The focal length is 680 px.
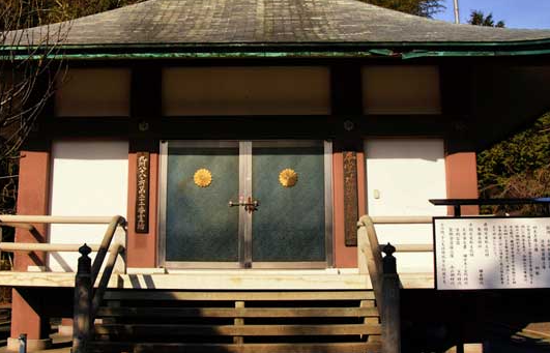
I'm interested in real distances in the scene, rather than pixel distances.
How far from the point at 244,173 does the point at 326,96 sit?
1.61 metres

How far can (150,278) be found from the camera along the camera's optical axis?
8392mm

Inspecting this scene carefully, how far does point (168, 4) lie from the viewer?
1121cm

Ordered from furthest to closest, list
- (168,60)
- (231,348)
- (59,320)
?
1. (59,320)
2. (168,60)
3. (231,348)

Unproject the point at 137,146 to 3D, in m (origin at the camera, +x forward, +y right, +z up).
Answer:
(9.65, -1.96, 0.43)

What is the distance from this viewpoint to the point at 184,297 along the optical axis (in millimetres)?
8084

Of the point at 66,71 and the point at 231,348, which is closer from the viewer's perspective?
the point at 231,348

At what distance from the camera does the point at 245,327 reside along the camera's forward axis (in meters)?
7.67

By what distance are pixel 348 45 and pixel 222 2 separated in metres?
3.50

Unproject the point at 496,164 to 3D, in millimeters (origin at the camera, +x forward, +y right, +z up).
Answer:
(27631, 8831, 513)

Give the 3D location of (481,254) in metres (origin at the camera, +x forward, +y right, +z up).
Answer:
(7.51, 2.22, -0.83)

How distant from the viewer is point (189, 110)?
9762 millimetres

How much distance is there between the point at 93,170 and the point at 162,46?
224cm

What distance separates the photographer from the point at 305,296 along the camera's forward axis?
822 centimetres

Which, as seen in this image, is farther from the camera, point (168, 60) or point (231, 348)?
point (168, 60)

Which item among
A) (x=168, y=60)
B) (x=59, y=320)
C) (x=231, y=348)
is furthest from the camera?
(x=59, y=320)

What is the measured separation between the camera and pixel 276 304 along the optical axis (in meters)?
9.31

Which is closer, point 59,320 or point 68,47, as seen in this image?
point 68,47

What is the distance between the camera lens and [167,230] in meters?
9.64

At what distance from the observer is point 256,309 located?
794 centimetres

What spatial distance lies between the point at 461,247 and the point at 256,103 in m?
3.70

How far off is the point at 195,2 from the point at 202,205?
3728mm

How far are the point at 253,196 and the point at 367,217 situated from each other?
195cm
